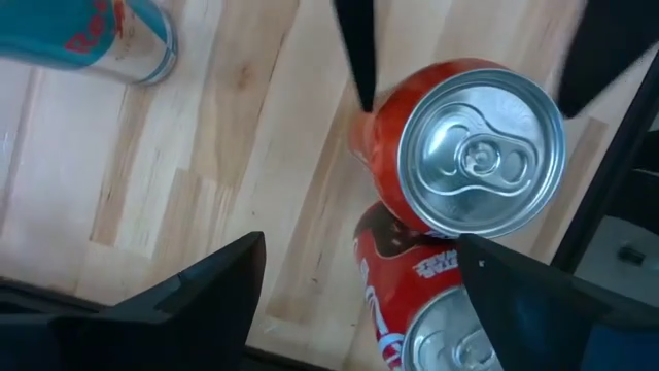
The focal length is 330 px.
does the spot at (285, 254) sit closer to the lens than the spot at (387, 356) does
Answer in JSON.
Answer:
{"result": false}
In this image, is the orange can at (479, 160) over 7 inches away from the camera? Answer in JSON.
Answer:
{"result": false}
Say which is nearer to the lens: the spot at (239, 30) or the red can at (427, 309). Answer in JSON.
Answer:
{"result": "red can at (427, 309)"}
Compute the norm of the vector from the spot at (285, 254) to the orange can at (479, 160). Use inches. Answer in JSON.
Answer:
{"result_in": 6.5}
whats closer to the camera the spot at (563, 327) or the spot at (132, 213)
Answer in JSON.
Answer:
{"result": "spot at (563, 327)"}
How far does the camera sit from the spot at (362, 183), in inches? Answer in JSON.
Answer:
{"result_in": 9.0}
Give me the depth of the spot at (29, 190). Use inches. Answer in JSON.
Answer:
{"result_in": 8.6}
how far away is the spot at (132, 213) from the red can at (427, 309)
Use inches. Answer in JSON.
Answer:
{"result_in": 8.0}
